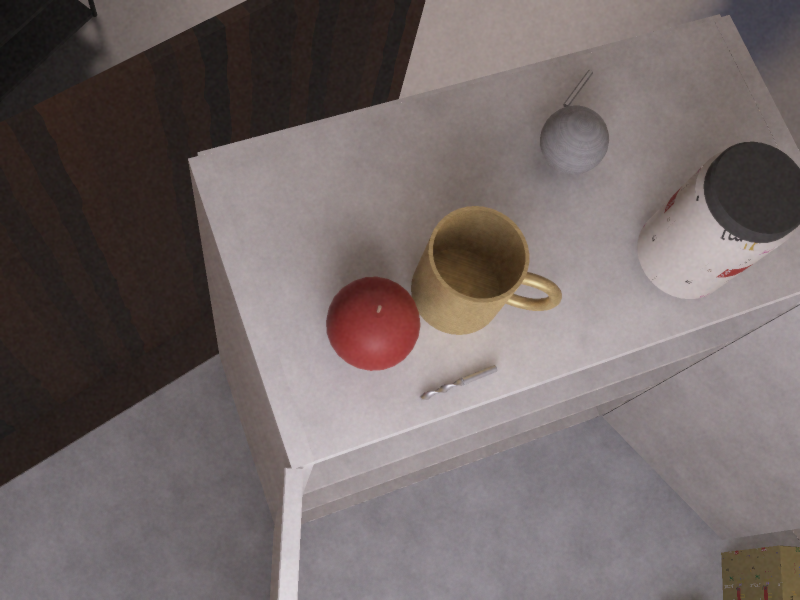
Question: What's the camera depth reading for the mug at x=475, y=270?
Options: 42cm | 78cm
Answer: 78cm

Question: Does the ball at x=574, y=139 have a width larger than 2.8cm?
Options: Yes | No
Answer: Yes

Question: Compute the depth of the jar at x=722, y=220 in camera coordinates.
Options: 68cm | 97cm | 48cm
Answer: 68cm

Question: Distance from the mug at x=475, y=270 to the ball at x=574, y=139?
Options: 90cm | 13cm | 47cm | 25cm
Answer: 13cm

